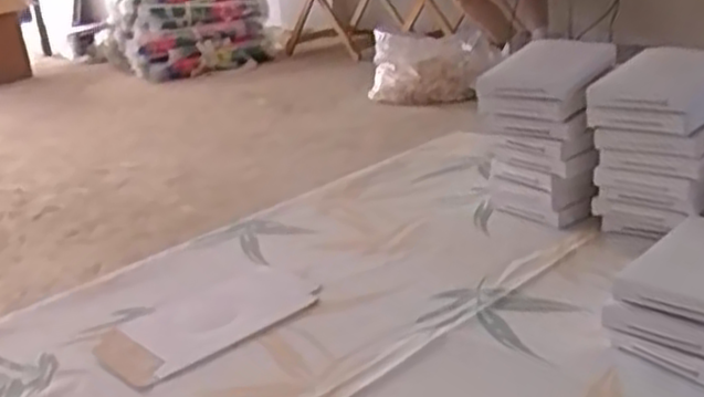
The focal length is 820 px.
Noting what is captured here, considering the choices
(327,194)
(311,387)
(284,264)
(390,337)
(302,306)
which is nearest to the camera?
(311,387)

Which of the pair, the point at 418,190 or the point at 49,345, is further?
the point at 418,190

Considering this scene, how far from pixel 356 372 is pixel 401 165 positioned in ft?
1.592

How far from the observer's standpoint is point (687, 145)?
0.645 metres

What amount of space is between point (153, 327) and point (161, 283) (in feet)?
0.284

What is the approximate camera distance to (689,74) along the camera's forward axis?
0.651m

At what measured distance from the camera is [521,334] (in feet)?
1.960

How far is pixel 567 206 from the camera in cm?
76.4

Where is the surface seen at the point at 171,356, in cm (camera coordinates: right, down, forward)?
(-13.7, 12.0, 62.0)

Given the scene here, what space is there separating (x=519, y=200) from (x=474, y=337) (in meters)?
0.241

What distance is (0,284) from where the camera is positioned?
85.87 inches

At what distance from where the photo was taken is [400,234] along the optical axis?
813 millimetres

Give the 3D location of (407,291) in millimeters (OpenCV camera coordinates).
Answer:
(46, 77, 680)

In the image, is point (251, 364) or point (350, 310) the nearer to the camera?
point (251, 364)

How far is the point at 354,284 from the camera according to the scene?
71.2 centimetres

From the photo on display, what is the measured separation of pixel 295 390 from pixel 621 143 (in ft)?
1.146

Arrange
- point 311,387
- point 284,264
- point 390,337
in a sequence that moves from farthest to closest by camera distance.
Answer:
1. point 284,264
2. point 390,337
3. point 311,387

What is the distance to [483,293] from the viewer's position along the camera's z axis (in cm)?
65.9

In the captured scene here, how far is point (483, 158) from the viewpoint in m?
0.967

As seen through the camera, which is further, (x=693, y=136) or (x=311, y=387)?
(x=693, y=136)

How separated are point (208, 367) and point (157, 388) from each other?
40mm

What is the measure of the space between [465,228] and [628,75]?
21.7 cm

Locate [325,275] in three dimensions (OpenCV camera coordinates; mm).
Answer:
(-24, 70, 735)
